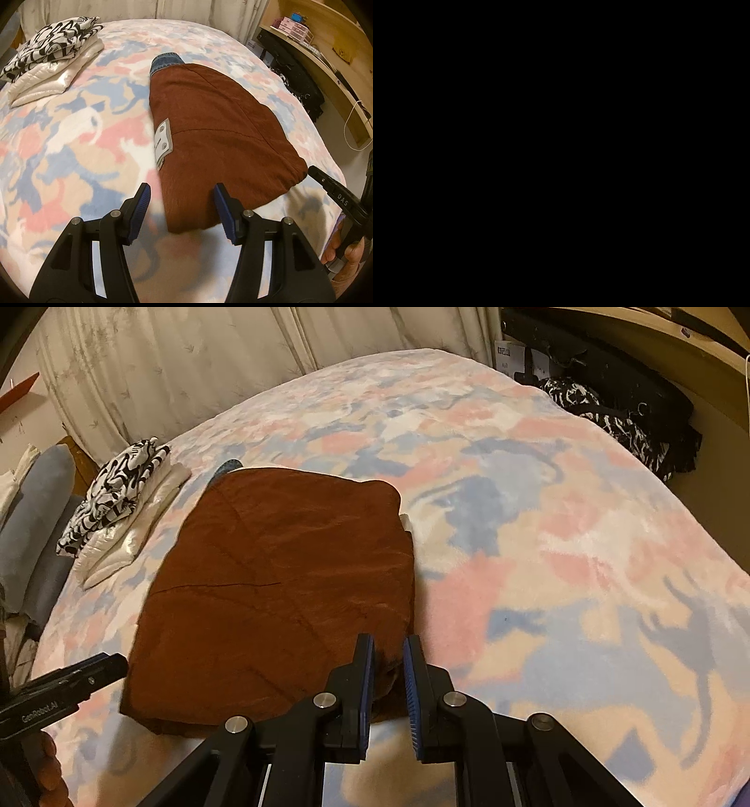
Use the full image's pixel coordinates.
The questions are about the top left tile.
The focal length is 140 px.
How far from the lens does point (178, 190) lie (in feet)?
0.509

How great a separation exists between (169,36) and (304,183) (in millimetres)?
793

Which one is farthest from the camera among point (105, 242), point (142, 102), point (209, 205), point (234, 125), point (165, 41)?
point (165, 41)

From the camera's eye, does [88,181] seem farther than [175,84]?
No

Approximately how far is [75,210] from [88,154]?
9.0cm

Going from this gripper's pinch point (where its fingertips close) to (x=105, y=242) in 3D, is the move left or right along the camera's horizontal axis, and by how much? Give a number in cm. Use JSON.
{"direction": "left", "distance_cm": 3.8}

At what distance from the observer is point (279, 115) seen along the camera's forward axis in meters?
0.388

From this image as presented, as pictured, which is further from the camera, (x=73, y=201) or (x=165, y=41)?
(x=165, y=41)

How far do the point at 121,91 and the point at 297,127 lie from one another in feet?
1.801

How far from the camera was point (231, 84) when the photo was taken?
0.258 metres

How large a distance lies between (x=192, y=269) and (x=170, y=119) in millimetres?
212

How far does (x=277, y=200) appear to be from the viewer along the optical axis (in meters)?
0.222

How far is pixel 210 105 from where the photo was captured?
21.7 cm

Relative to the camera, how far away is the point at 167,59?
28.1 cm

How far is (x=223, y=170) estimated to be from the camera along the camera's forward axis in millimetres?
169

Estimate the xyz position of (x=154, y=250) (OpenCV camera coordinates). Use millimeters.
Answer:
(-37, 129, 147)

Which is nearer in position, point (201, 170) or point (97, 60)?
point (201, 170)

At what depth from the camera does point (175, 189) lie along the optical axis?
0.157 meters

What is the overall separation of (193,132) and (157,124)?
6.3 centimetres

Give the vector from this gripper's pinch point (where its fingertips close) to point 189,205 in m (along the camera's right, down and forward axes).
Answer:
(0.006, 0.026, 0.017)

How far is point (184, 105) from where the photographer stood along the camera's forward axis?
21.0 centimetres

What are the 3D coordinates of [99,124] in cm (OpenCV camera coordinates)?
(-15.2, -4.2, 22.7)

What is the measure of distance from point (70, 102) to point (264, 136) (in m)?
0.401

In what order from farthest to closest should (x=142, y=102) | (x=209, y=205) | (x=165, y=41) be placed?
(x=165, y=41) → (x=142, y=102) → (x=209, y=205)

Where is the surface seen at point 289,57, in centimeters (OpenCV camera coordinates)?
(83.7, -71.5, 74.2)

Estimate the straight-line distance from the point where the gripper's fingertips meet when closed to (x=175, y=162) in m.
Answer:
0.044

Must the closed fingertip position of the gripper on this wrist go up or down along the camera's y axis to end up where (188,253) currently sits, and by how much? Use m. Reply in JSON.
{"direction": "down", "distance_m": 0.103}
